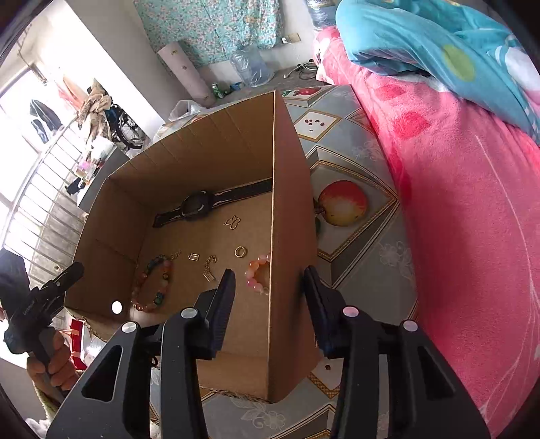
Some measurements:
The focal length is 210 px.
measured depth of point [351, 113] (centimeters): 27.9
less depth (point [346, 173] vs point [156, 119]): point [346, 173]
nearer item, point [374, 333] vs point [308, 81]: point [374, 333]
point-to-point distance point [351, 113]–point [303, 179] (centimeters): 19.0
distance from camera to point [303, 179] (centimeters): 18.7
Euclidean point [388, 118]–point [156, 119] (centimeters): 188.5
point [388, 118] depth from viewpoint (centimeters): 22.4
straight-line distance point [346, 173] to point [374, 333] (centimeters): 20.0
